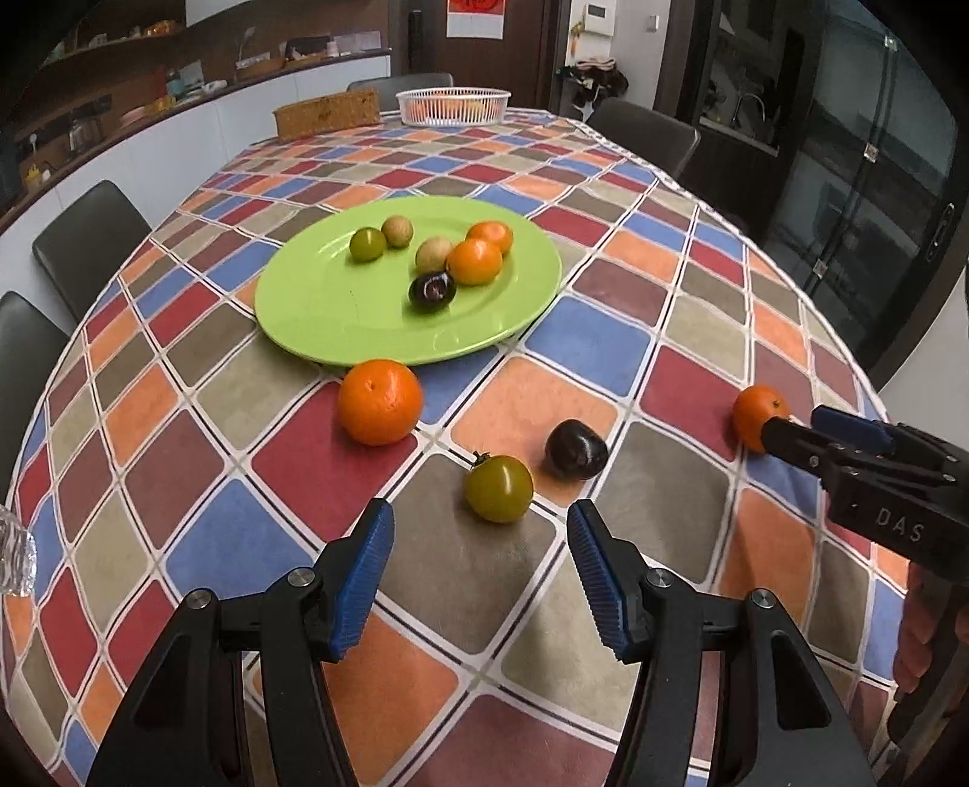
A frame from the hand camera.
- If the orange located at (380, 401) and the dark plum were packed into a tray keeping their left-to-right order from the photo, which end would the orange located at (380, 401) go in, right or left?
- Left
- To move the view from the dark plum over to the orange located at (380, 401), should the frame pan right or left?
- Left
